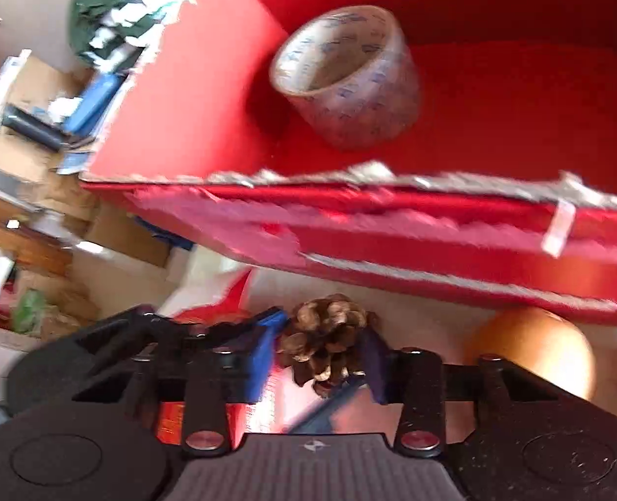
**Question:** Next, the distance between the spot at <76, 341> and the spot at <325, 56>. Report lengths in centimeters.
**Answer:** 23.0 cm

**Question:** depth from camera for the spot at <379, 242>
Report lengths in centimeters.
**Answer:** 11.0 cm

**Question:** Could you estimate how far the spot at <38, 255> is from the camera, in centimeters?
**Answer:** 183.7 cm

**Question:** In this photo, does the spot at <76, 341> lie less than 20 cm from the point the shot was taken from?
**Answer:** Yes

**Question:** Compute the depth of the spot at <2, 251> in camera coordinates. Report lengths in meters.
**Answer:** 1.608 m

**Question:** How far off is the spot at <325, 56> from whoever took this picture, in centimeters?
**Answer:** 23.2 cm

